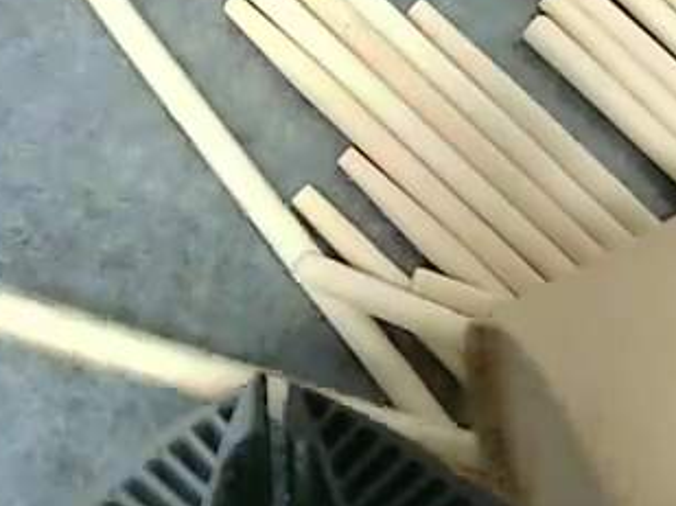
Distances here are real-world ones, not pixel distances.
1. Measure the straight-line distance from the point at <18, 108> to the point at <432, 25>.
About 7.0cm
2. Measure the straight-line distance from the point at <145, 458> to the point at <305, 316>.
About 5.1cm
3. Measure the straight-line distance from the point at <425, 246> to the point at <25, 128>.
About 6.6cm
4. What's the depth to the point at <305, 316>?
About 15.7cm
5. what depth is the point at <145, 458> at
About 11.0cm
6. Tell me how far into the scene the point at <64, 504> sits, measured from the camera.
About 14.5cm
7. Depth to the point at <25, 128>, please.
About 15.7cm
